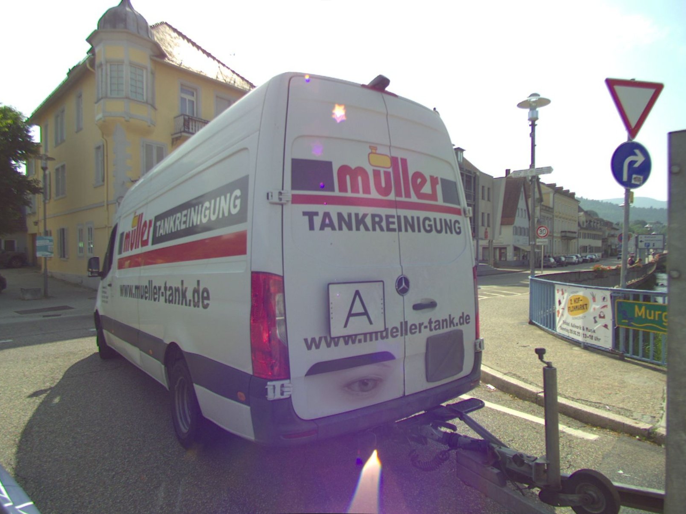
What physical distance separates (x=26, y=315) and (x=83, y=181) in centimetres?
993

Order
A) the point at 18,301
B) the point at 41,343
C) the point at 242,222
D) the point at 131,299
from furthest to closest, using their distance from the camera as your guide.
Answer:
the point at 18,301 → the point at 41,343 → the point at 131,299 → the point at 242,222

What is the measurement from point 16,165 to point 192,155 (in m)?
26.6

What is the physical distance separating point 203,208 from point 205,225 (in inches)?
5.3

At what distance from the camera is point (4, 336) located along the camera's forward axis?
8.94 m

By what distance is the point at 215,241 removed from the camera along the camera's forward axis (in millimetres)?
2830

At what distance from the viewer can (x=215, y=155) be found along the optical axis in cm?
301

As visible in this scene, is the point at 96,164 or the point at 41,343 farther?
the point at 96,164

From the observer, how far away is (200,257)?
3008mm

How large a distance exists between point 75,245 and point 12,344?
55.2 feet

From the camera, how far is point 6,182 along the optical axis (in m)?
18.8

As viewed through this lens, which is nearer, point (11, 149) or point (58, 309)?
point (58, 309)

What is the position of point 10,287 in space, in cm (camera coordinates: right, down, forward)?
(-1675, 148, 2091)

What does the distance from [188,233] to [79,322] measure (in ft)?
32.0

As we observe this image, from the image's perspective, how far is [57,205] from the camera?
975 inches

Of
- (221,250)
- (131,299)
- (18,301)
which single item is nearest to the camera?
(221,250)

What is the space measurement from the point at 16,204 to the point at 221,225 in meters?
23.3

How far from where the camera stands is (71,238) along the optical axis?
22.9m

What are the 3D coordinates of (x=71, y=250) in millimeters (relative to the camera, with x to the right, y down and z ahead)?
(-14923, -354, 22965)

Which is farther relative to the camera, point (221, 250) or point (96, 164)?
point (96, 164)

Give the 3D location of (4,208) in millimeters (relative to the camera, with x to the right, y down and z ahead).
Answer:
(-16049, -2250, 19678)

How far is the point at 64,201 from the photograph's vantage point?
78.3 ft

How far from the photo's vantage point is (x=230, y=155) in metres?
2.77
